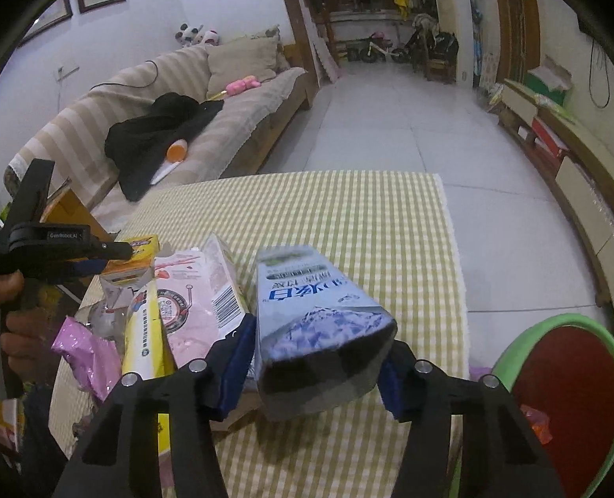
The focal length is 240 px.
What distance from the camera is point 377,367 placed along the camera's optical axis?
0.086m

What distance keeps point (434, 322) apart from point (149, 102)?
4.395 feet

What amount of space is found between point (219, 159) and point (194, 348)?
2.203ft

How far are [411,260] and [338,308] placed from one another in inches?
5.97

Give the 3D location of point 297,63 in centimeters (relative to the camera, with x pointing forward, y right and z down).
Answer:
(144.0, -7.8, -140.8)

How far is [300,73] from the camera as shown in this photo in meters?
1.345

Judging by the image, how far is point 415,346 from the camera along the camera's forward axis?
0.168 m

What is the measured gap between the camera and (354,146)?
1.216 meters

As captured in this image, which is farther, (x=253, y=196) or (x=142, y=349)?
(x=253, y=196)

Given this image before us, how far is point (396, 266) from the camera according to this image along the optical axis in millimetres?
217

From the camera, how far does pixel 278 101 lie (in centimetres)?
104.6

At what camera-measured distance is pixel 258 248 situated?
0.867 ft

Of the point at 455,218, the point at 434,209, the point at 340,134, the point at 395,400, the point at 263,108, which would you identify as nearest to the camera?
the point at 395,400

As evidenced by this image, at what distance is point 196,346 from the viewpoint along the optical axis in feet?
0.411

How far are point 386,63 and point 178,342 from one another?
431.6 cm

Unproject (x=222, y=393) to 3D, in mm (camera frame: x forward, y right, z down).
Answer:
(65, -27, 46)

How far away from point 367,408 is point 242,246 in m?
0.209

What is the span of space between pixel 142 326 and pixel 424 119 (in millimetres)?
1779

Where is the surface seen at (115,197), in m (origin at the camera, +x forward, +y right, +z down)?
(0.656, -0.685, -0.195)

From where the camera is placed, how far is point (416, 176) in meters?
0.291

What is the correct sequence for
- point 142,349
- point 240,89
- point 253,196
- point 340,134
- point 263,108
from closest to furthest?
point 142,349 → point 253,196 → point 263,108 → point 240,89 → point 340,134

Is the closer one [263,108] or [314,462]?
[314,462]

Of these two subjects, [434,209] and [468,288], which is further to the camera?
[468,288]
